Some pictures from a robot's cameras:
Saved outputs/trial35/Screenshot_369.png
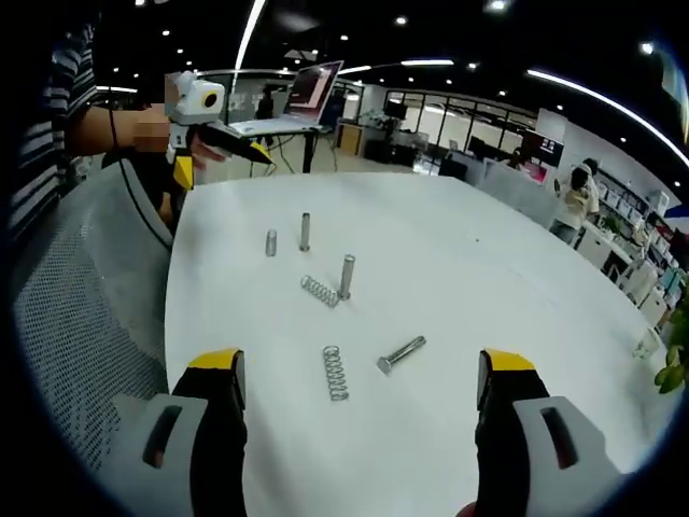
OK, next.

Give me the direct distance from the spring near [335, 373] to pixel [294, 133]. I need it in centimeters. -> about 65.2 centimeters
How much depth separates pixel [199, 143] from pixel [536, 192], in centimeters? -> about 54.4 centimeters
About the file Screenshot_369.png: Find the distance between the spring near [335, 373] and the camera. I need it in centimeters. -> about 18.6 centimeters
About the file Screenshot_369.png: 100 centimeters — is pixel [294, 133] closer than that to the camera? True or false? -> true
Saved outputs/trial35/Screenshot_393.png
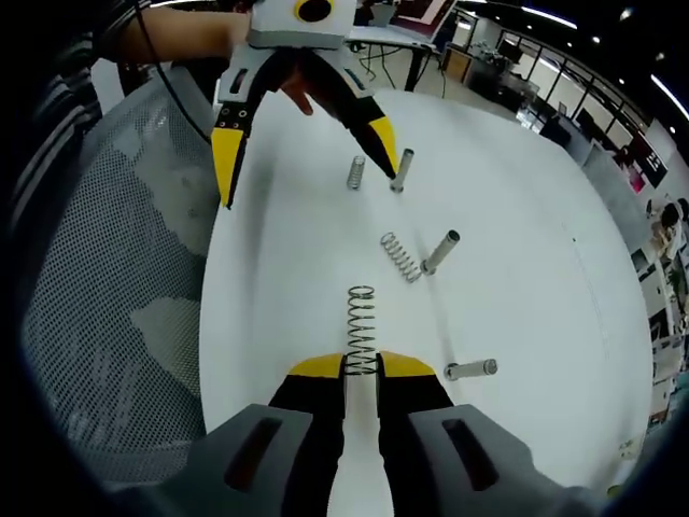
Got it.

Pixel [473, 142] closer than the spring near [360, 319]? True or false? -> false
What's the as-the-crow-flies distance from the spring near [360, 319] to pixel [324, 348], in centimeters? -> about 3.8 centimeters
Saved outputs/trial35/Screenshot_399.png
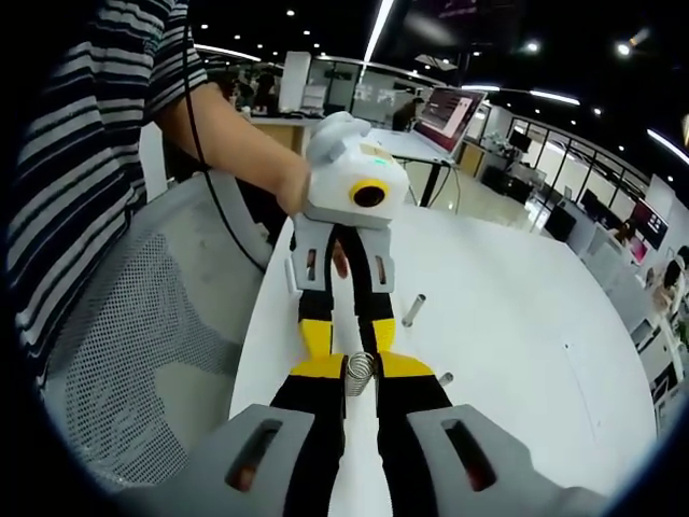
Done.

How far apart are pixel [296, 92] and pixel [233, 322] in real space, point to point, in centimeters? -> about 615.4 centimeters
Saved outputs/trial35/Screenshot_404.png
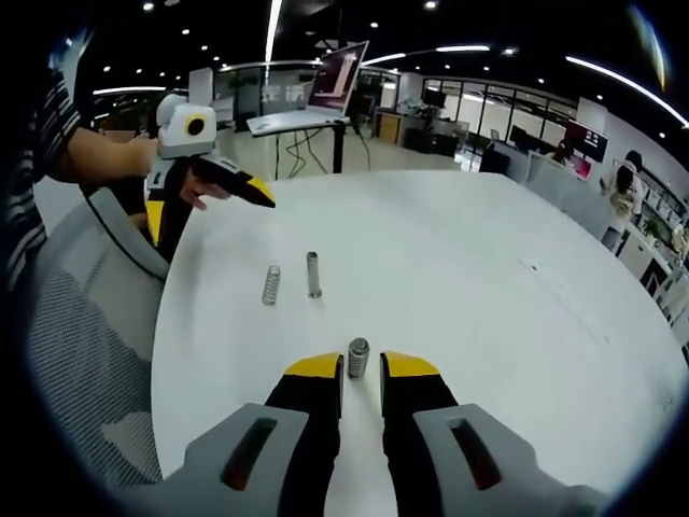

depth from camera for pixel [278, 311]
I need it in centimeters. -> about 24.0 centimeters
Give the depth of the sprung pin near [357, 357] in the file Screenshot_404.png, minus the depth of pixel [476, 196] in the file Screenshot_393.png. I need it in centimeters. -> -13.8 centimeters
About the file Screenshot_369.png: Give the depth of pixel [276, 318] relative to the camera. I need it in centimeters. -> about 22.7 centimeters
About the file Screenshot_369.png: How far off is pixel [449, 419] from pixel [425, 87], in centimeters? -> about 645.8 centimeters
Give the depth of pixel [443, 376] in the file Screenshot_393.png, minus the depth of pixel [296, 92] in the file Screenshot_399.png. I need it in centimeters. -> -439.7 centimeters
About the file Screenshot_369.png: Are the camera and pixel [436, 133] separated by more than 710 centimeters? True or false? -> false
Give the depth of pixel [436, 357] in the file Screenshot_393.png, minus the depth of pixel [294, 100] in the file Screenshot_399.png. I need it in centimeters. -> -450.2 centimeters
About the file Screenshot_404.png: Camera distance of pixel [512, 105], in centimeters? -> about 348.7 centimeters
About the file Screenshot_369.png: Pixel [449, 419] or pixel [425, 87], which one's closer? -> pixel [449, 419]
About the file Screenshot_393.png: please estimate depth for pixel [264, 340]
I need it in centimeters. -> about 16.6 centimeters
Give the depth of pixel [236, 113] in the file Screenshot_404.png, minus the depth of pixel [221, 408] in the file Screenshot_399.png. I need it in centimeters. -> 397.3 centimeters
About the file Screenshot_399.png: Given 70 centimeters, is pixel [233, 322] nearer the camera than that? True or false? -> true
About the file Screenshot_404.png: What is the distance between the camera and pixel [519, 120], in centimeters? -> about 353.5 centimeters
